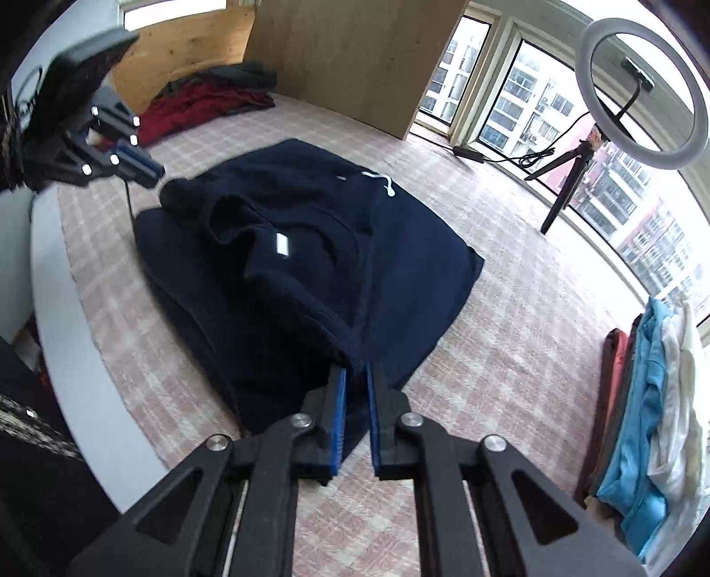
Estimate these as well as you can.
Camera distance of the surface at (x=364, y=290) (cm)? Reply in plain English.

Looks like 18.3 cm.

The surface at (x=274, y=398) from the surface at (x=221, y=146), distance (cm)? Reply in plain English.

Best guess: 36.9 cm.

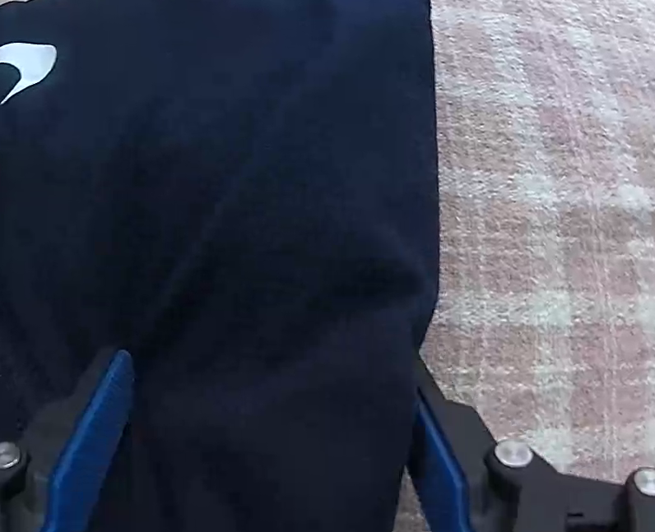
Camera distance of the surface at (x=624, y=273) (cm)? Reply in plain English.

Looks like 13.7 cm.

The surface at (x=7, y=32) from the surface at (x=206, y=357), distance (cm)? Reply in plain English.

Best guess: 13.3 cm.

